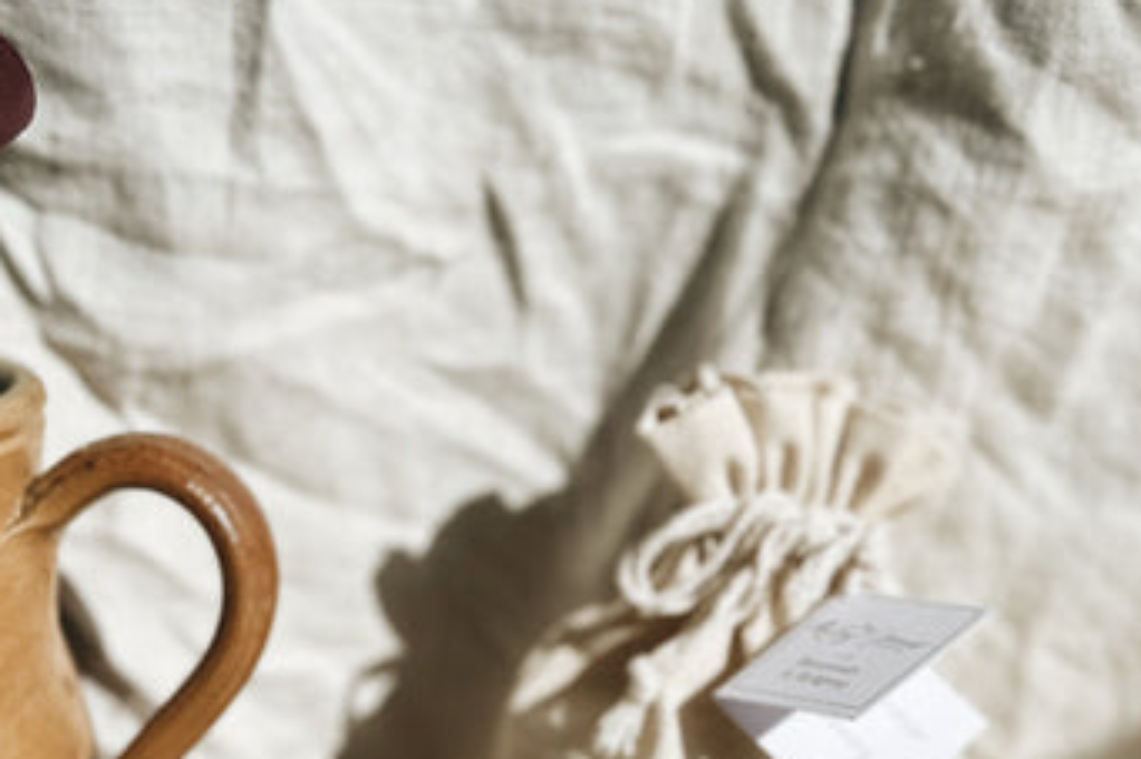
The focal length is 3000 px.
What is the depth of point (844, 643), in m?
0.57
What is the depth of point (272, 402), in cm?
63.0
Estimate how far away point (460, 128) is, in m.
0.61
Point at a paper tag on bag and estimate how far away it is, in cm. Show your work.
Location: (858, 703)
Endpoints: (771, 757), (982, 616)
Size in the image = √((982 - 771)² + (757 - 616)²) = 254 px
True size ≈ 4.8 cm
Distance from the camera = focal length × true size / size in the image = 3000 × 4.8 / 254 = 56.7 cm
